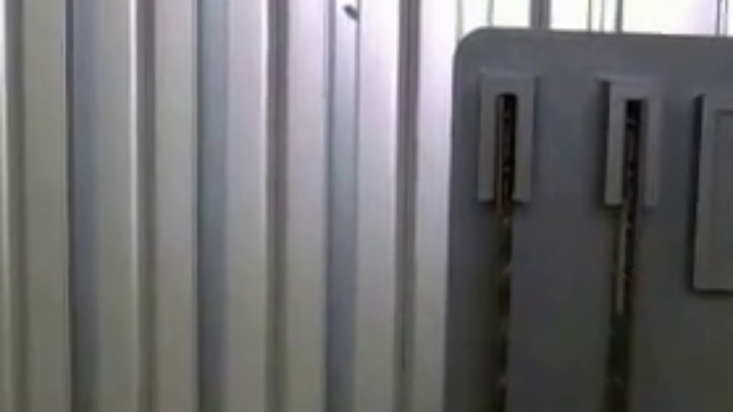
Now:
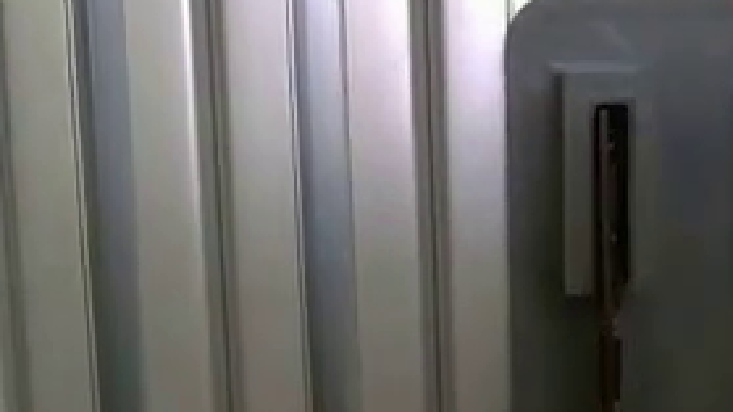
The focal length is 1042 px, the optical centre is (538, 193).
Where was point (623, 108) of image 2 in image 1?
[514, 97]
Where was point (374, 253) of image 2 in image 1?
[369, 177]
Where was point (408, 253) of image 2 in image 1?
[390, 178]
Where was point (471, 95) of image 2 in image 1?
[433, 86]
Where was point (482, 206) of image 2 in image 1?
[436, 152]
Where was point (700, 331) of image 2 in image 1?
[560, 233]
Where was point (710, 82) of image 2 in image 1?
[572, 85]
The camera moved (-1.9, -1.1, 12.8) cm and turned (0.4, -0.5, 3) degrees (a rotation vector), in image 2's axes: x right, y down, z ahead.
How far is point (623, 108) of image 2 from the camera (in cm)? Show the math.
Match in image 1: (514, 97)
Lens distortion: small
With the camera's turn undone = (514, 97) rotated by (-0.4, 0.5, -3) degrees = (518, 105)
Parallax in x = 518 - 623 = -105 px
Pixels from centre = 518 - 538 = -20 px
Depth = (focal length × move right - pixels from centre × move ahead) / parallax = (1042 × (-1.9) - (-20) × 12.8) / (-105) = (-1979.8 - (-256)) / (-105) = -1723.8 / (-105) = 16.4 cm
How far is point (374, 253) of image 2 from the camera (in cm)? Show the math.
Match in image 1: (369, 177)
Lens distortion: small
With the camera's turn undone = (369, 177) rotated by (-0.4, 0.5, -3) degrees = (378, 193)
Parallax in y = 193 - 253 = -60 px
Pixels from centre = 193 - 193 = 0 px
Depth = (focal length × move down - pixels from centre × move ahead) / parallax = (1042 × (-1.1) - 0 × 12.8) / (-60) = (-1146.2 - 0) / (-60) = -1146.2 / (-60) = 19.1 cm
